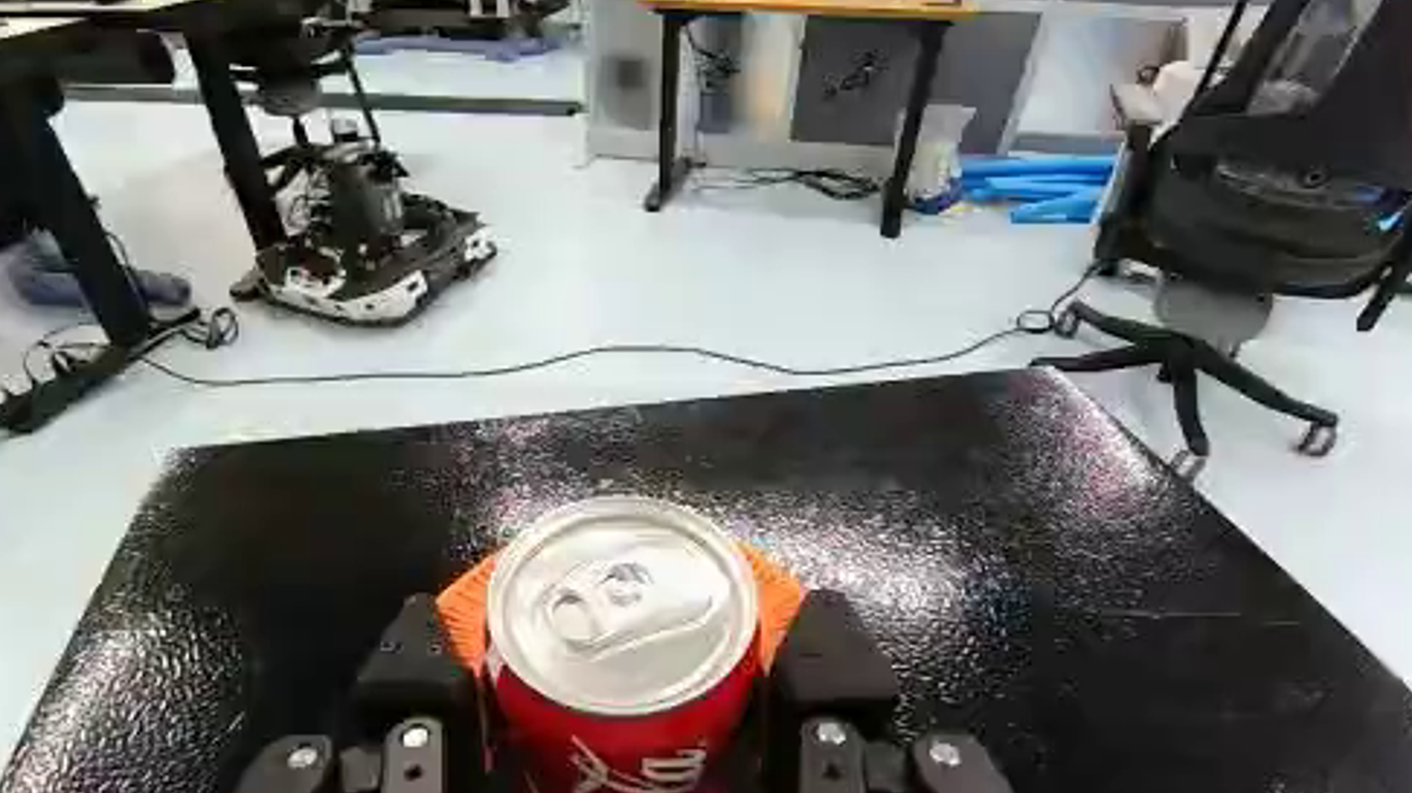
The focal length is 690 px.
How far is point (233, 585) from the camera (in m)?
0.267
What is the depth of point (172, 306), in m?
2.013
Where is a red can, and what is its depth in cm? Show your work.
Position in the image: (620, 596)
Opposite edges: (501, 705), (745, 705)
Span in the image = 745 − 501 = 244 px
Physical span ≈ 5.0 cm
Depth = focal length × physical span / span in the image = 690 × 5.0 / 244 = 14.1 cm
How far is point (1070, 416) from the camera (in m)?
0.352
